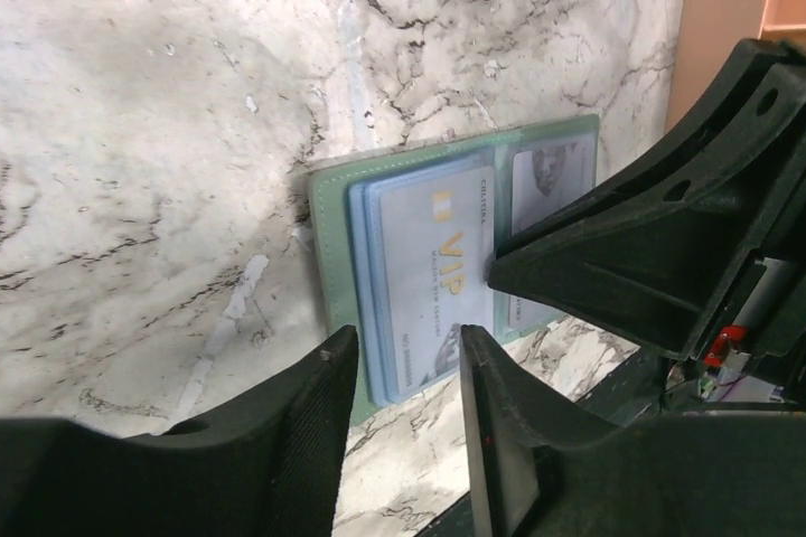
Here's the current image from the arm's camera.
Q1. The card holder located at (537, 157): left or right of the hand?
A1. Should be right.

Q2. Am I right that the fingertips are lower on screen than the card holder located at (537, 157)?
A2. Yes.

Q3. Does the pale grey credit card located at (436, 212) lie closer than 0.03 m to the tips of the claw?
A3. no

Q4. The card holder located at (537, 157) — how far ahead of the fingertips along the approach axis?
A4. Roughly 9.5 cm ahead of the tips.

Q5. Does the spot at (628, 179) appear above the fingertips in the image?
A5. Yes.

